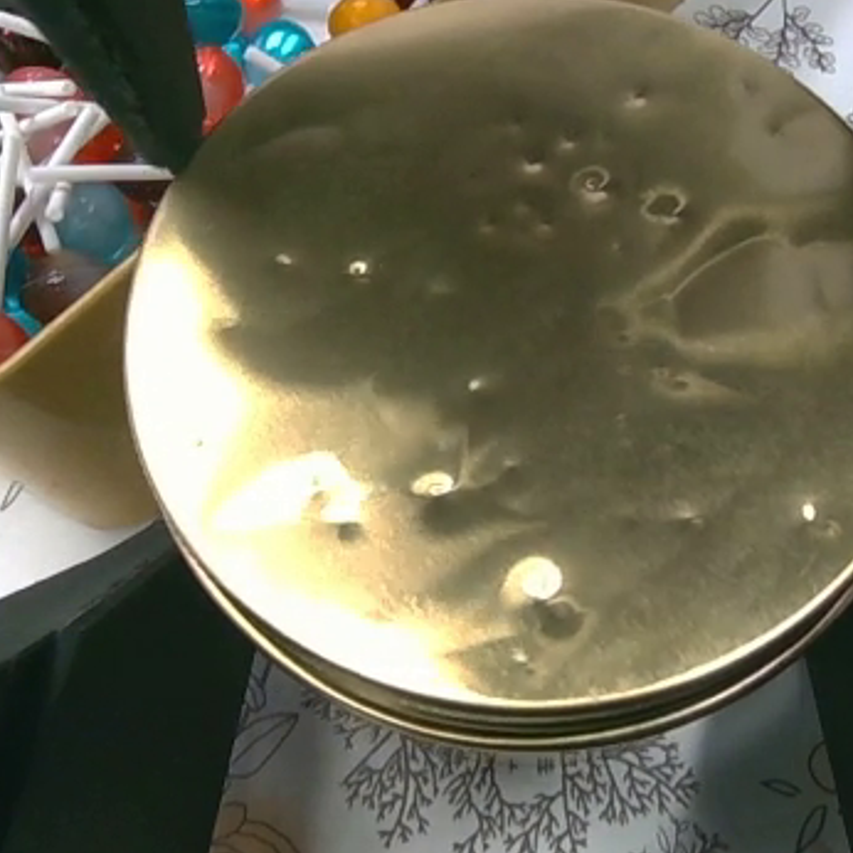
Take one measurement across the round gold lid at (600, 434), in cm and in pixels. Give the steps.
Real size ~ 8.1 cm
Edge pixels: (260, 94), (807, 641)
Apparent size = sqrt((807 - 260)**2 + (641 - 94)**2) = 774 px
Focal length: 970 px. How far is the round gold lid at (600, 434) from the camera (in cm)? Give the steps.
Depth = focal length * real size / apparent size = 970 * 8.1 / 774 = 10.2 cm
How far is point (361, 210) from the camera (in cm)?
10.1
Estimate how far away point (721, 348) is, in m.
0.093
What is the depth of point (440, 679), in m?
0.081
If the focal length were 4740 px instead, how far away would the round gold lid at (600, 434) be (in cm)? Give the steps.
Depth = focal length * real size / apparent size = 4740 * 8.1 / 774 = 49.6 cm
